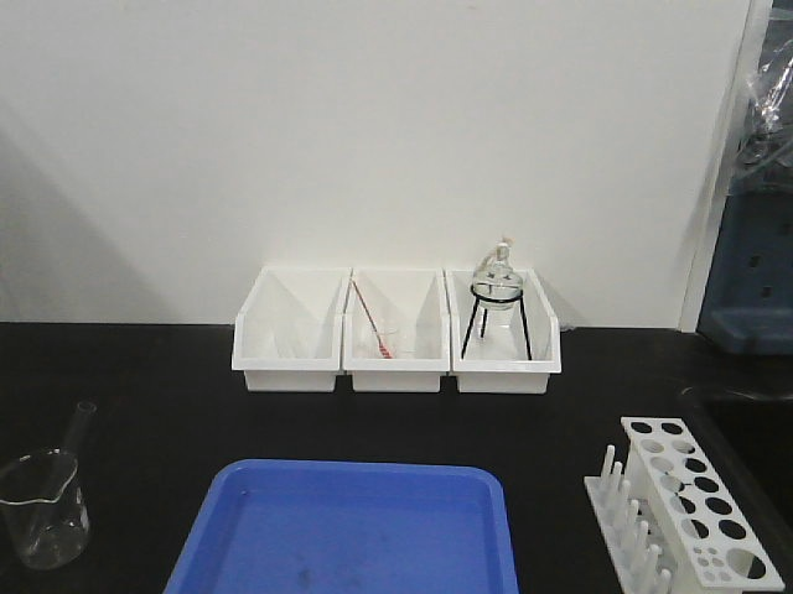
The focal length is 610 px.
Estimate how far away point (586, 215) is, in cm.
101.1
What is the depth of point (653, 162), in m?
0.982
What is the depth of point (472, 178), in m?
0.989
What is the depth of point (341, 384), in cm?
91.1
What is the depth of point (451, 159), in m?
0.973
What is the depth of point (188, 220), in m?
1.029
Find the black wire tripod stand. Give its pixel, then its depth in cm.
(529, 350), 99.4 cm
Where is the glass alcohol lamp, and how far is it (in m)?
(501, 286), 0.947 m
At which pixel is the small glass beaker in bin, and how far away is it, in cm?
(387, 334), 104.4 cm
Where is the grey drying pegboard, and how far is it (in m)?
(749, 306), 1.038 m
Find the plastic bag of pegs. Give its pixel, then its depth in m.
(763, 156), 0.875 m
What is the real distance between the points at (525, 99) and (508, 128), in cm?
4.9
